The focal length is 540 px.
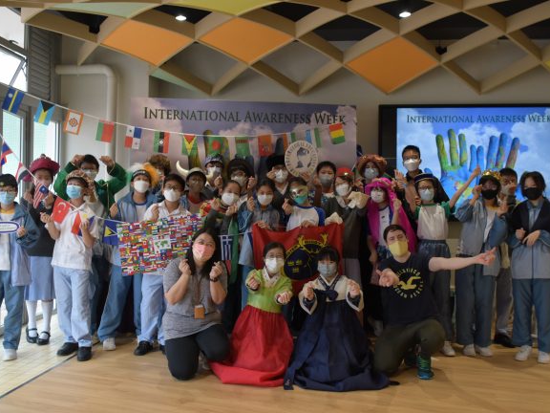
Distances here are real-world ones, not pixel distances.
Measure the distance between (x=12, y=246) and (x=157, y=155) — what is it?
152cm

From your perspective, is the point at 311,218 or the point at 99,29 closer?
the point at 311,218

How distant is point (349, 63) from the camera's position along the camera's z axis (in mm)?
5921

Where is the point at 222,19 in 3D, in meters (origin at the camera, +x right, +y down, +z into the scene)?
(-0.50, -1.79, 5.18)

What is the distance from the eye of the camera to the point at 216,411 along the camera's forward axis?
321 cm

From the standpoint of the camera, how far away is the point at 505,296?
4.85 m

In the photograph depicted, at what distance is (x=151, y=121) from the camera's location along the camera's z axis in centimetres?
583

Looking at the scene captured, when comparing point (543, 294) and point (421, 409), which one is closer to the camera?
point (421, 409)

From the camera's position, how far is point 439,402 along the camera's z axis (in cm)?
337

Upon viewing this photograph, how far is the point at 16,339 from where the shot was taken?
4.25 metres

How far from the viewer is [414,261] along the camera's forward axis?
3962 millimetres

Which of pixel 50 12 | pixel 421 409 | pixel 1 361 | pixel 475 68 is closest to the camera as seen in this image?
pixel 421 409

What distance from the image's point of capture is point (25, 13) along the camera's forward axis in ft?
15.6

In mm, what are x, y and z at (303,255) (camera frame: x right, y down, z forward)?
(223, 389, 4259)

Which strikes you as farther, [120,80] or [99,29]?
[120,80]

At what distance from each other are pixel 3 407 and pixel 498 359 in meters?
3.59

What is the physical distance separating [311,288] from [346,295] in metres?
0.26

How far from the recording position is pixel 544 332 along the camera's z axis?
13.8ft

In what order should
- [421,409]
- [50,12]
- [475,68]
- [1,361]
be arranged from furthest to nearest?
[475,68]
[50,12]
[1,361]
[421,409]

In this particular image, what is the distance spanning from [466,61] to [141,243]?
4373 millimetres

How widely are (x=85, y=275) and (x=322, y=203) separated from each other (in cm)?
204

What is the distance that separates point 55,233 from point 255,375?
200 centimetres

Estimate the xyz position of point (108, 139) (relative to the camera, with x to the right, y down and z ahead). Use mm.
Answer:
(-1477, -597, 4802)
